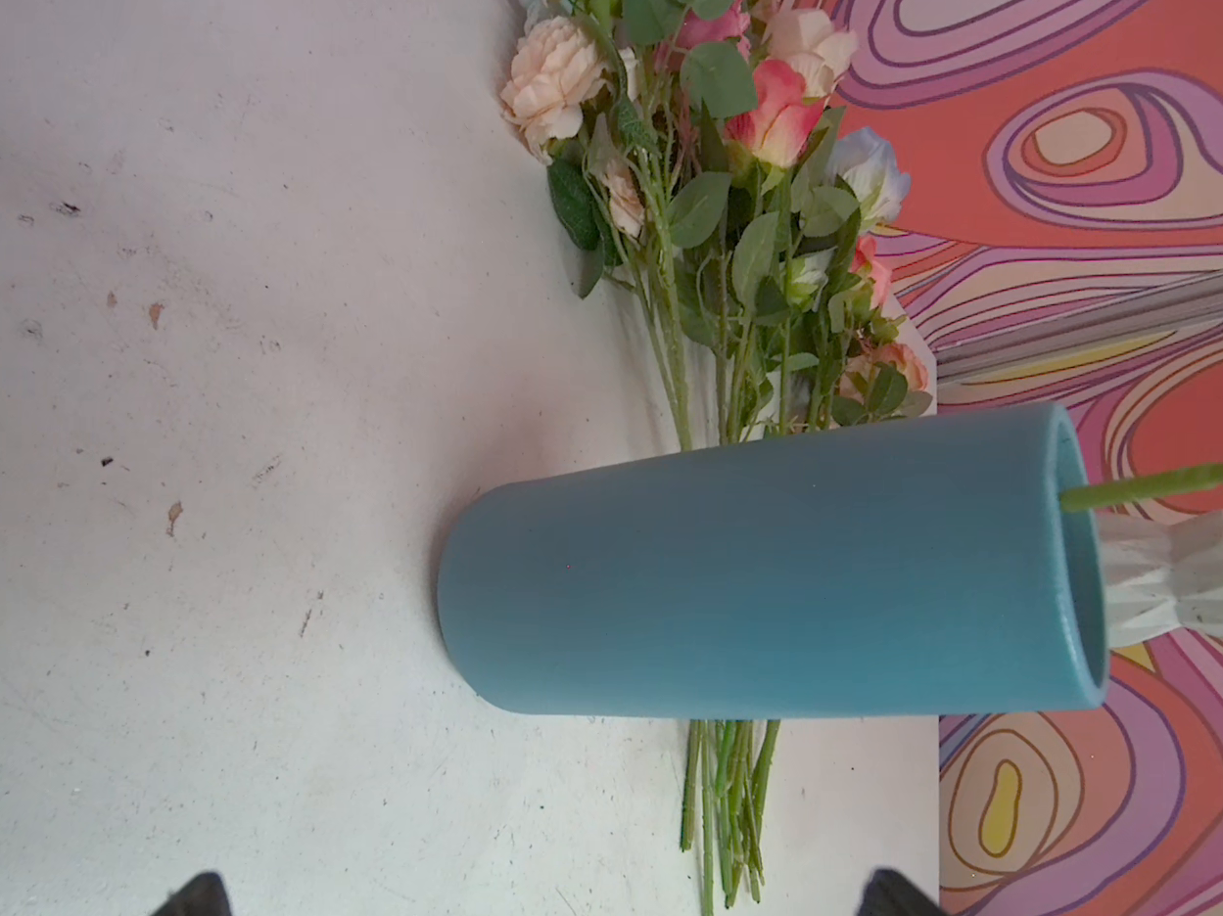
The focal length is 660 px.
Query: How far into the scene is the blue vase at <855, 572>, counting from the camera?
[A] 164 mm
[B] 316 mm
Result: A
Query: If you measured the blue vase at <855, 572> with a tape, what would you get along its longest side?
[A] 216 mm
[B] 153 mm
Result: A
